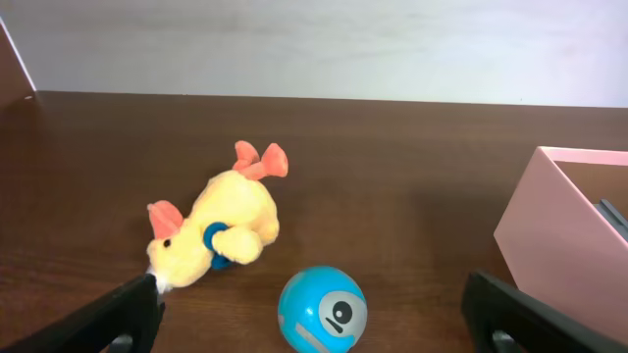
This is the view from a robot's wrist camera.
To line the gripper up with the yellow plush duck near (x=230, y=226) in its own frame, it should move 6.9 centimetres left and 7.8 centimetres down.
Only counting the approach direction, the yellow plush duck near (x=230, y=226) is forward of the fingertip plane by 14.4 centimetres.
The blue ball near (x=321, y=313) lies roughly 10.2 centimetres from the fingertips.
